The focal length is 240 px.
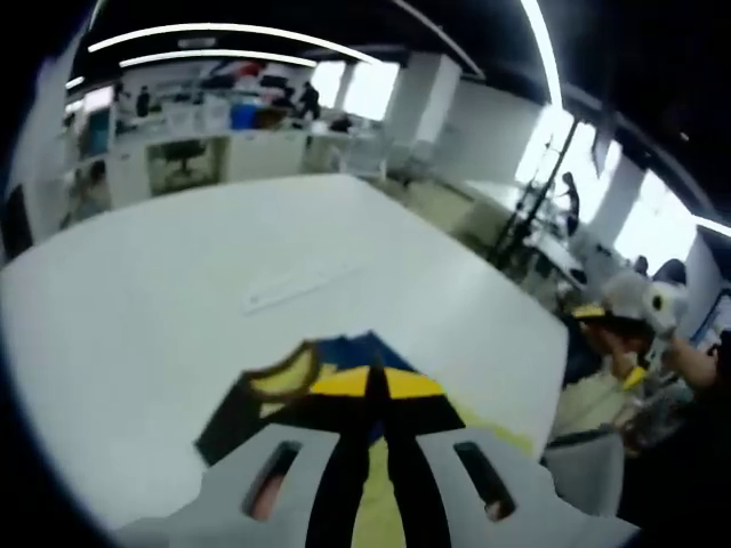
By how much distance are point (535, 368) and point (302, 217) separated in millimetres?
749

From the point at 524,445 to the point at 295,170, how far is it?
260.5 cm

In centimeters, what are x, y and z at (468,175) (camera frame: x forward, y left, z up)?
(449.6, -194.5, 190.4)

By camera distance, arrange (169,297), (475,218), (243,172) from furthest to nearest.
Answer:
1. (475,218)
2. (243,172)
3. (169,297)

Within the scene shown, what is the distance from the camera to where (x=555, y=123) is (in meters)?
2.976

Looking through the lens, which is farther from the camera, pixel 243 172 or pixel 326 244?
pixel 243 172

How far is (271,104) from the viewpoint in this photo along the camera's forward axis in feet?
10.644

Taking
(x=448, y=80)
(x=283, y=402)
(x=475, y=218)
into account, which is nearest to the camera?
(x=283, y=402)

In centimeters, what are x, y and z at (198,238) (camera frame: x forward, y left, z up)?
(48.0, 43.3, 7.3)

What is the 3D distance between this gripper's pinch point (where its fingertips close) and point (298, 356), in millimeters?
262

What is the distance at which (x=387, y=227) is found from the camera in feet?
2.569

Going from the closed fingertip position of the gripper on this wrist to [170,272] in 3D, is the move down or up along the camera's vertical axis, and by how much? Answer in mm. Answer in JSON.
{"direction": "up", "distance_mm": 41}

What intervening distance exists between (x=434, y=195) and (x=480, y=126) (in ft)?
6.264

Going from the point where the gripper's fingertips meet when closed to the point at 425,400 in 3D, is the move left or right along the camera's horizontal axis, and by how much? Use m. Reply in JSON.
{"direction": "right", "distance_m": 0.021}

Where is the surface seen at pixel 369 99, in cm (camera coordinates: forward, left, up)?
(469.7, 11.7, 391.1)

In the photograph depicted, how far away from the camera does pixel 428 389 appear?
8.2cm

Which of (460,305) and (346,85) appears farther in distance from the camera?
(346,85)

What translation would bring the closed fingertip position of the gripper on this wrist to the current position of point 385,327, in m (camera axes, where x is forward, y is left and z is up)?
(0.328, -0.023, -0.062)

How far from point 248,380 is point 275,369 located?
47 mm

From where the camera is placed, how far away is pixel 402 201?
10.746 ft

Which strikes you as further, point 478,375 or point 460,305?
point 460,305

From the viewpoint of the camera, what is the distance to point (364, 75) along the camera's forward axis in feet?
14.901

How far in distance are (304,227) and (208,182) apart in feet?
8.432

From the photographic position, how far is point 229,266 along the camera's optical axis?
448 millimetres

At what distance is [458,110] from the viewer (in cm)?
408.7

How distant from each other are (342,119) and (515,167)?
11.042ft

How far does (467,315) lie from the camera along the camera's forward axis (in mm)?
543
